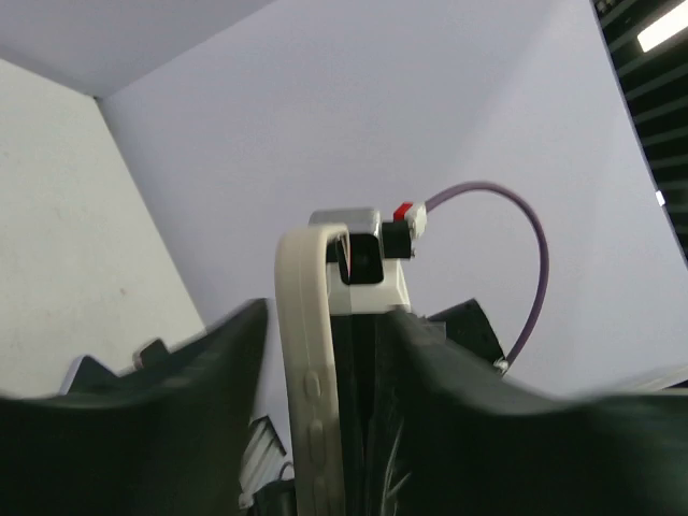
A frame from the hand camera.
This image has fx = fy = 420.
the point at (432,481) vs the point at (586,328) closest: the point at (432,481)
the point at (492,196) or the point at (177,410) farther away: the point at (492,196)
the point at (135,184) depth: 33.7 inches
